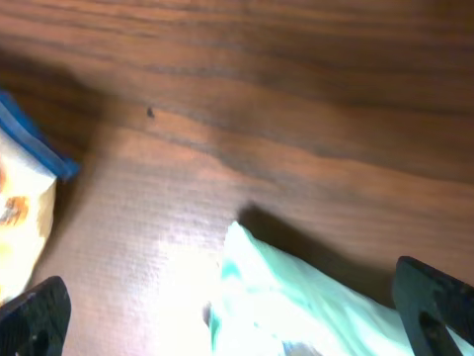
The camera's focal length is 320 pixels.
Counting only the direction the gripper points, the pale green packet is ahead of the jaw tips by 3.7 centimeters.
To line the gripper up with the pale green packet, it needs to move 3.1 centimeters right.
